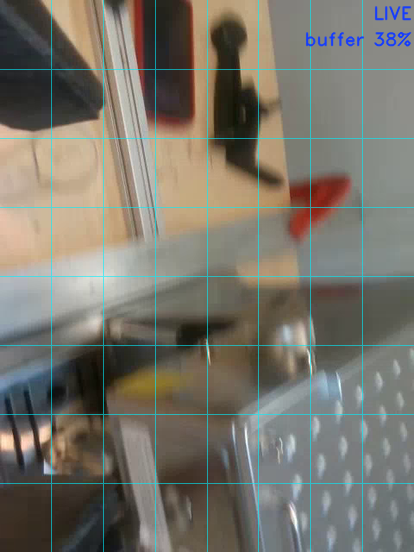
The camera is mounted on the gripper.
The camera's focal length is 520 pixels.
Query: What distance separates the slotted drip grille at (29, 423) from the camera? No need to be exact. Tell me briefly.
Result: It's 42 cm away.
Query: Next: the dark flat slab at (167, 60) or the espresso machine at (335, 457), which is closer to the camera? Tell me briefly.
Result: Looks like the espresso machine.
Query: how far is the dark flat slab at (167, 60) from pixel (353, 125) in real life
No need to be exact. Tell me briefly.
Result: ~26 cm
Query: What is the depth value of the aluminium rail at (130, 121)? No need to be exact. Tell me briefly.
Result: Approximately 52 cm.
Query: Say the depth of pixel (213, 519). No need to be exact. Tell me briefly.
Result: Maybe 23 cm.
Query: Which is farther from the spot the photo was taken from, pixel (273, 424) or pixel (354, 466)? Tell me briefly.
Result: Pixel (354, 466) is deeper.
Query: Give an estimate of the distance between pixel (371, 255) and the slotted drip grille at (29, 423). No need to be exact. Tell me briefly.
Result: Somewhere around 50 cm.
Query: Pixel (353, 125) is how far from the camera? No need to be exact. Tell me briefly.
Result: It's about 68 cm away.
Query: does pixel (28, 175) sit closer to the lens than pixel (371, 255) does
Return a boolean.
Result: True
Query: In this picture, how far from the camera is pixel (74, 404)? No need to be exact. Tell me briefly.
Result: That's 45 cm.
